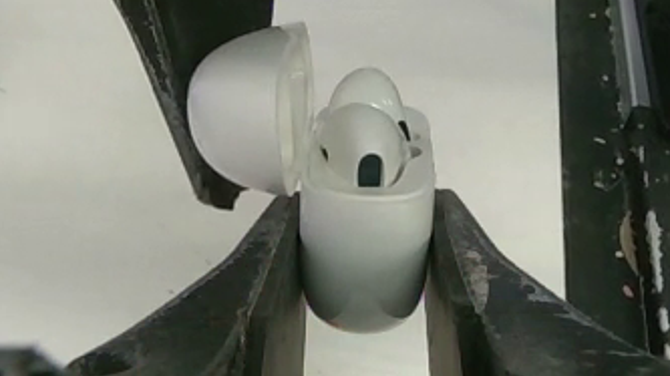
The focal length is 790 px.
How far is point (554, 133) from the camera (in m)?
0.427
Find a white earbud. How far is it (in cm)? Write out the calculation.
Pixel: (359, 137)
Endpoints: (316, 145), (405, 145)
Span in pixels = 405 - 316 = 89 px
True span ≈ 1.3 cm
Distance = focal length × true span / span in pixels = 790 × 1.3 / 89 = 11.5 cm
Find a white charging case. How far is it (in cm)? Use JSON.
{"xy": [363, 236], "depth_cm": 11.0}
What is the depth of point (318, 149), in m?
0.121
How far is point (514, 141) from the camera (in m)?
0.421
